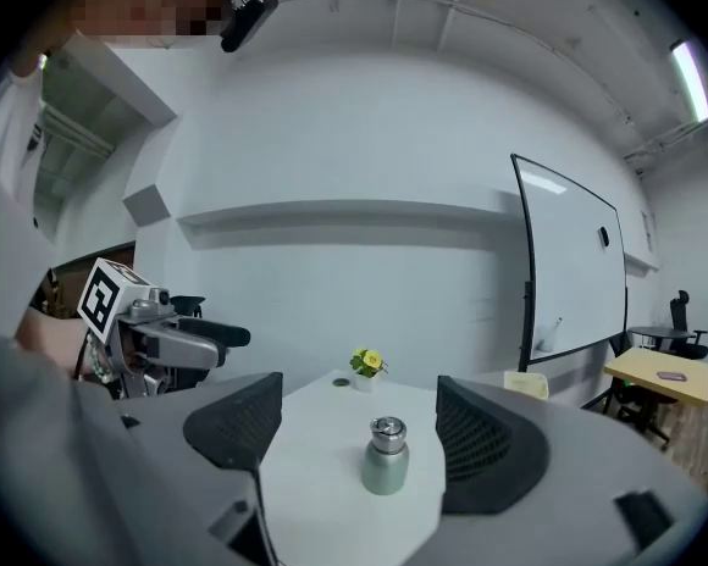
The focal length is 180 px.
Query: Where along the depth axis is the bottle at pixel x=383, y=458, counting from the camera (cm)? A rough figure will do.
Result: 21 cm.
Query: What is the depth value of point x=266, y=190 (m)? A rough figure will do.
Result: 0.73 m.
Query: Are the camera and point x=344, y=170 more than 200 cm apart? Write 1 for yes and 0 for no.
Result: 0
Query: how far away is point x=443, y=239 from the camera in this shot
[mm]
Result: 856 mm.
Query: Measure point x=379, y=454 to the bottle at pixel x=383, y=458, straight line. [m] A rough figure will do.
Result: 0.01 m.
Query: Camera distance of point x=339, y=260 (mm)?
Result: 865 mm.
